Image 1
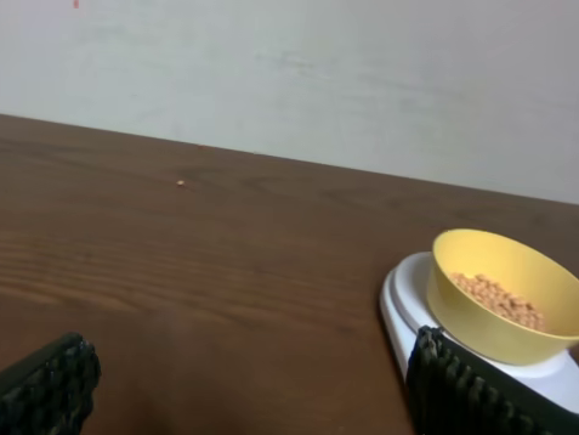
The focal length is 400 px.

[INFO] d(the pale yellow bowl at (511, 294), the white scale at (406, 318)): 105 mm
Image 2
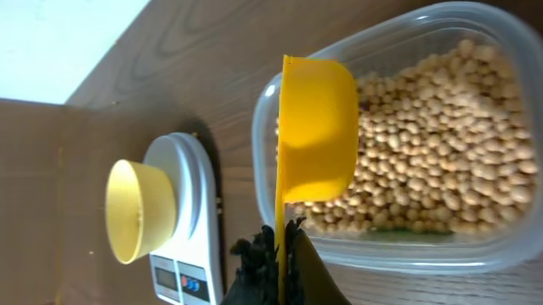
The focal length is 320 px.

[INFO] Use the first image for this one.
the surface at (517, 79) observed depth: 609 mm
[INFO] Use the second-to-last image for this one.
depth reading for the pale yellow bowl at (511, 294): 357 mm
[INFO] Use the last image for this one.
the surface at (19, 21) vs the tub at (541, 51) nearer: the tub at (541, 51)
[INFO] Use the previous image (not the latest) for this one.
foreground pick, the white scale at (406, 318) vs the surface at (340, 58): the white scale at (406, 318)
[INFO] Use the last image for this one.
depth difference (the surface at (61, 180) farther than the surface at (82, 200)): 181 mm
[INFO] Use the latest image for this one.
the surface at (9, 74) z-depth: 773 mm
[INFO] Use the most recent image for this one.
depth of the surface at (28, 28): 594 mm
